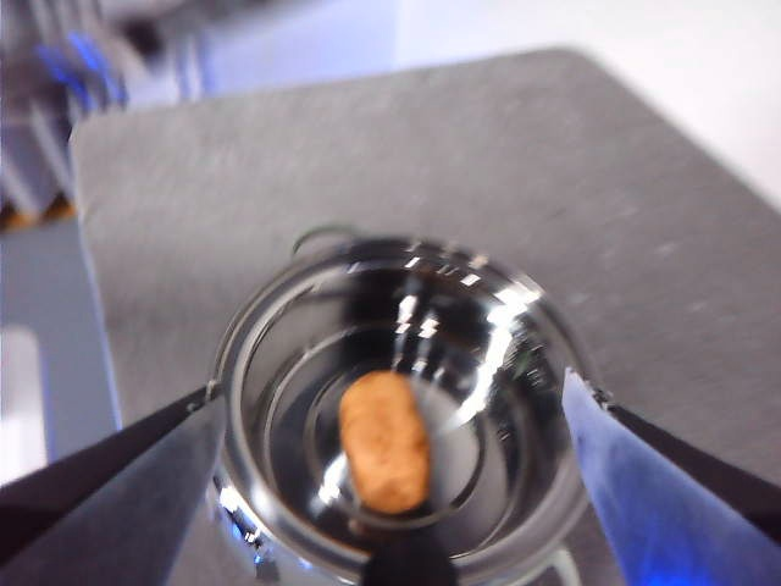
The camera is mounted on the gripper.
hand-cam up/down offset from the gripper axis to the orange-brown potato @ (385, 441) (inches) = down: 6.5
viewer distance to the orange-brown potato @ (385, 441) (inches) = 15.3
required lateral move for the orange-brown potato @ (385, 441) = left
